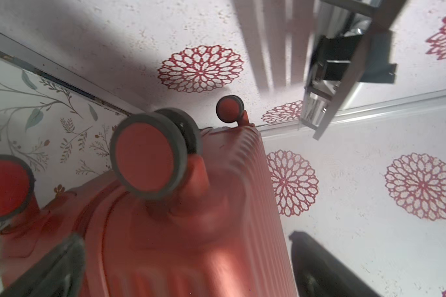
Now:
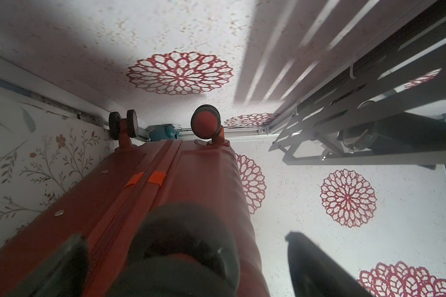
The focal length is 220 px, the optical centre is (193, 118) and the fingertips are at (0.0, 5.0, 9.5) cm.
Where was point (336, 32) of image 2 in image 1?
out of view
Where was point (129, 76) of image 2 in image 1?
[160, 78]
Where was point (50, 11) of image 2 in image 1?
[99, 34]
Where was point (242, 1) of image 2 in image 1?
out of view
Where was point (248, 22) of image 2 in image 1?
[231, 10]
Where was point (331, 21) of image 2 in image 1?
out of view
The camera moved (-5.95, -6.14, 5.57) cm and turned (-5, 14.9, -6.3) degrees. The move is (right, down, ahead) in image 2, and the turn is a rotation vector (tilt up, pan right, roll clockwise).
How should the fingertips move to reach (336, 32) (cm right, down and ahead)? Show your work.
Match in image 1: out of view, so can't triangulate
Depth by eye ≈ 22.0 cm
Right of the camera ≈ 14.4 cm
Down from the camera ≈ -8.2 cm
Offset = (right, down, depth) − fingertips = (14.4, -8.2, 22.0) − (0.0, 5.0, 9.5) = (14.4, -13.2, 12.5) cm
Between the fingers? no
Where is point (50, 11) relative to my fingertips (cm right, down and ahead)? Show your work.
Match in image 1: (99, 34)
Lens distortion: small
Corrected for the turn = (99, 34) rotated by (5, -14.9, 6.3) degrees = (28, -21)
Parallax in y = -21 − 11 = -32 px
Pixels from centre = -21 − 118 = -139 px
Depth = (focal length × move down − pixels from centre × move ahead) ÷ parallax = (220 × (-6.14) − (-139) × 5.57) ÷ (-32) = (-1350.8 − (-774.23)) ÷ (-32) = -576.57 ÷ (-32) = 18.0 cm
Right of the camera ≈ -11.7 cm
Down from the camera ≈ -8.2 cm
Offset = (right, down, depth) − fingertips = (-11.7, -8.2, 18.0) − (0.0, 5.0, 9.5) = (-11.7, -13.2, 8.5) cm
Between the fingers? no
